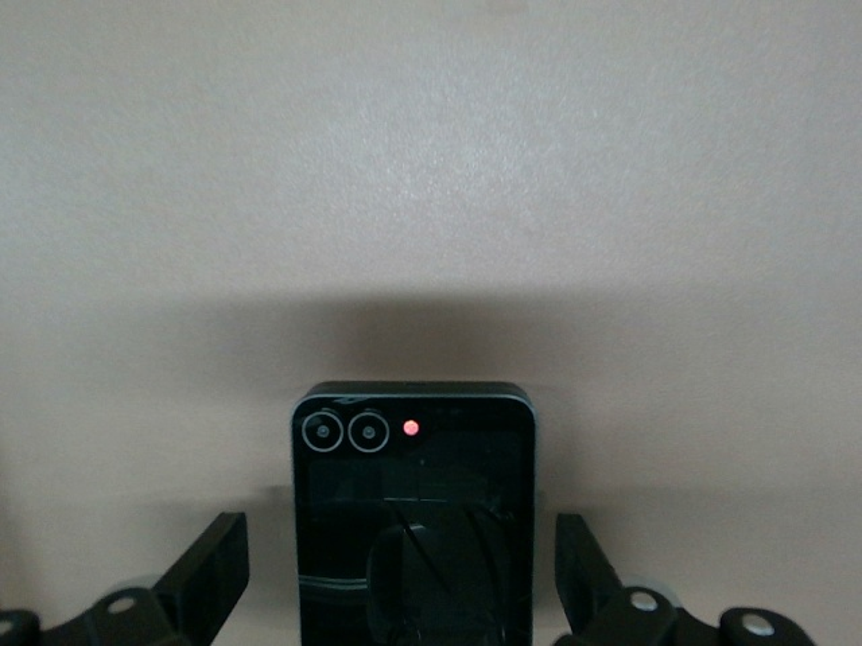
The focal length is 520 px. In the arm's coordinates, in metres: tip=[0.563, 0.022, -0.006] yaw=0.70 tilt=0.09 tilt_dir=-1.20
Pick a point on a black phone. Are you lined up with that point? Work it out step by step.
Black phone: pixel (414, 471)
Spot straight below the gripper: (402, 526)
Gap right in the image ≈ 0.006 m
Gap up in the image ≈ 0.027 m
Image right, in the arm's axes = (cos(yaw), sin(yaw)) = (cos(0.70), sin(0.70)) = (0.765, 0.644)
Image up, in the arm's axes = (-sin(yaw), cos(yaw)) = (-0.644, 0.765)
Move = gap right × image right + gap up × image up = 0.006 × (0.765, 0.644) + 0.027 × (-0.644, 0.765) = (-0.013, 0.025) m
Goal = tip + move = (0.563, 0.022) + (-0.013, 0.025) = (0.550, 0.047) m
Length of the move = √((-0.013)² + 0.025²) = 0.028 m
Lined up (within 0.02 m)? 0.028 ≥ 0.02, so no
